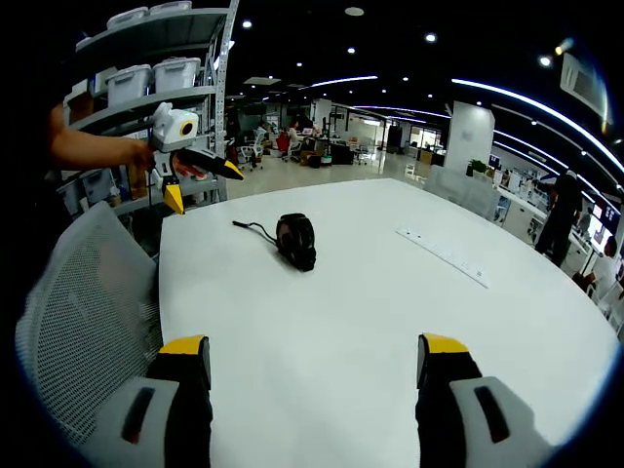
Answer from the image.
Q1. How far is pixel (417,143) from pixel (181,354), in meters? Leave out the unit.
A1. 6.573

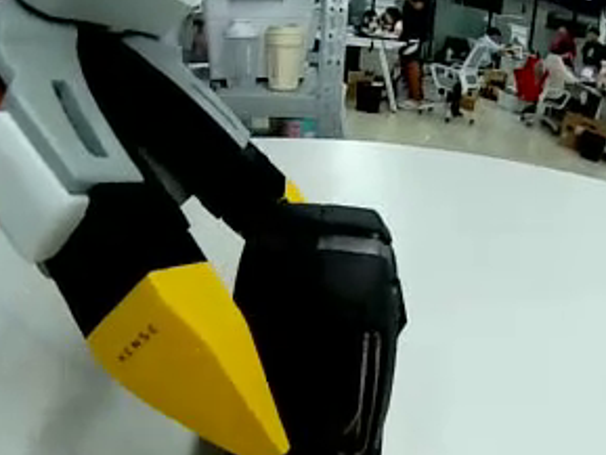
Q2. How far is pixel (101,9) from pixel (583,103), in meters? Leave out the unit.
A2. 5.207

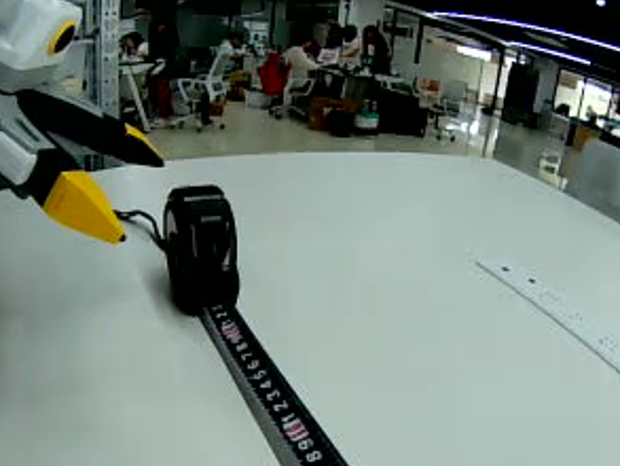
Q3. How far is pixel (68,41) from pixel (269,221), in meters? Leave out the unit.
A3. 0.306

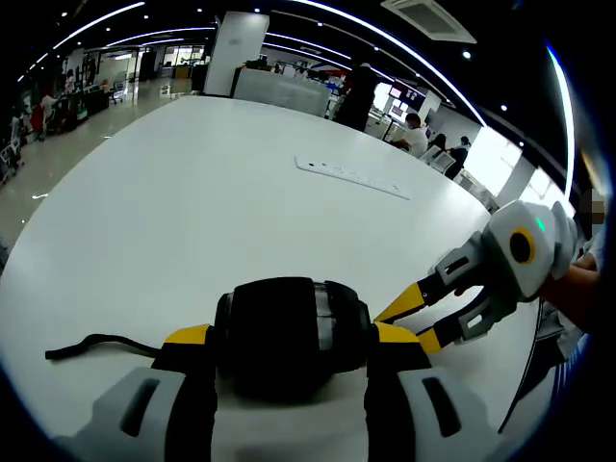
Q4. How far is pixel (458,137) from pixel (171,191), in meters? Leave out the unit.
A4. 6.518

